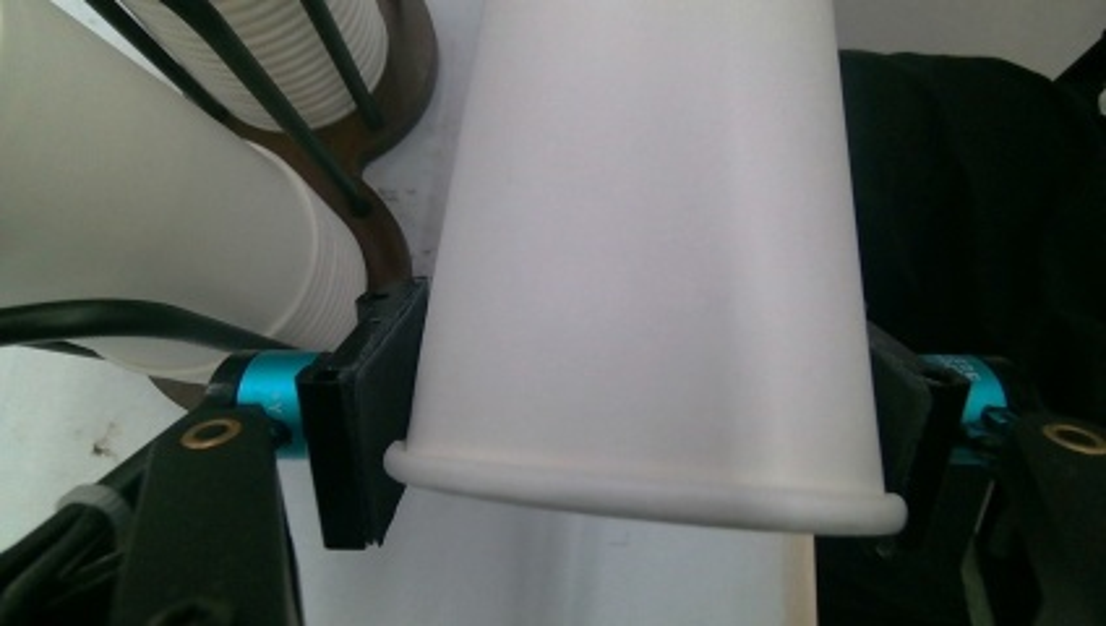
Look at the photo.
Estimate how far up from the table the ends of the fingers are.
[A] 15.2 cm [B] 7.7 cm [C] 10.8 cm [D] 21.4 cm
C
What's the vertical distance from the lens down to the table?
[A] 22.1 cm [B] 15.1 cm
A
